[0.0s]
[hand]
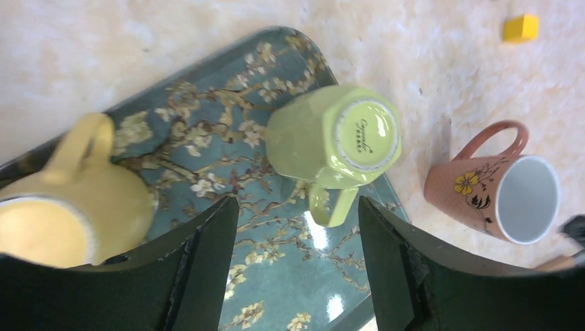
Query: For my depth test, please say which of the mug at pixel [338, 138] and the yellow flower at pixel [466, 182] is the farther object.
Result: yellow flower
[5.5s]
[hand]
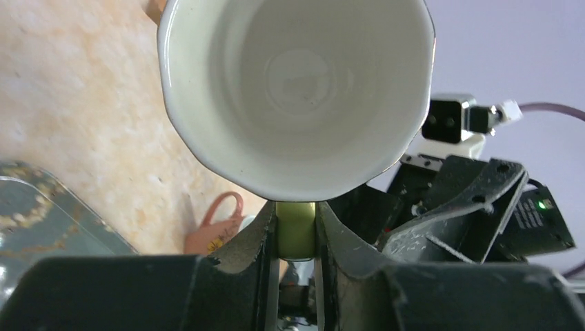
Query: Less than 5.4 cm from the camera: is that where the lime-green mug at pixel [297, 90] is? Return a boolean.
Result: False
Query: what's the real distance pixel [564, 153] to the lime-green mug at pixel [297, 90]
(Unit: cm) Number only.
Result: 75.4
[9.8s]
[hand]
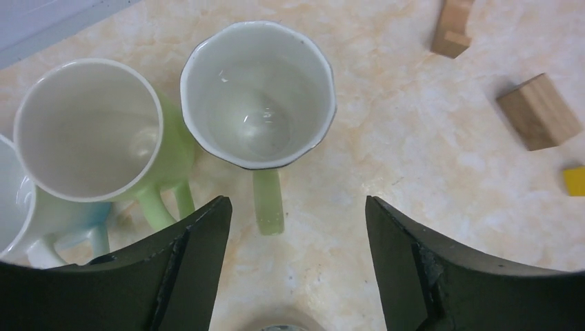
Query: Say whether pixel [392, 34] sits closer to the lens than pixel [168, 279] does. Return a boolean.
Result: False
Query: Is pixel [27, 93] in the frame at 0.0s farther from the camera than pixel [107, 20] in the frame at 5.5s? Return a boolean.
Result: False
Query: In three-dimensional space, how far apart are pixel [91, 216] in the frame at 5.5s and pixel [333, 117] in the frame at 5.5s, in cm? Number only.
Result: 29.9
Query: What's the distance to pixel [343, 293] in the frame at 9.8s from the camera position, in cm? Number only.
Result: 25.9
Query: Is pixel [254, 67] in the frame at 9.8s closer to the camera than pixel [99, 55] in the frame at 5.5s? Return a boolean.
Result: True
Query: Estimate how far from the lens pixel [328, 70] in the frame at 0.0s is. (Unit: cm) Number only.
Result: 28.5
